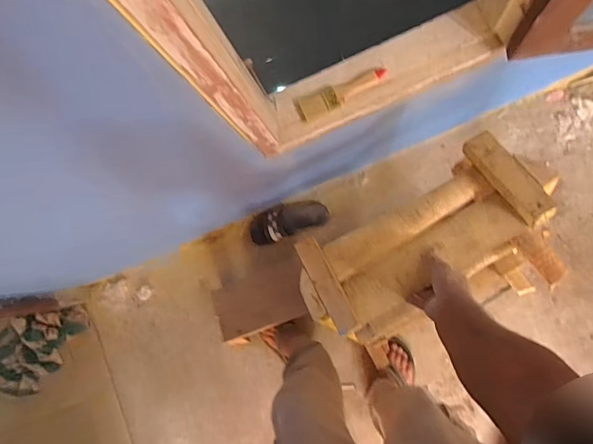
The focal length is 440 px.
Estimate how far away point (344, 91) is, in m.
0.842
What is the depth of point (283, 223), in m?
1.335
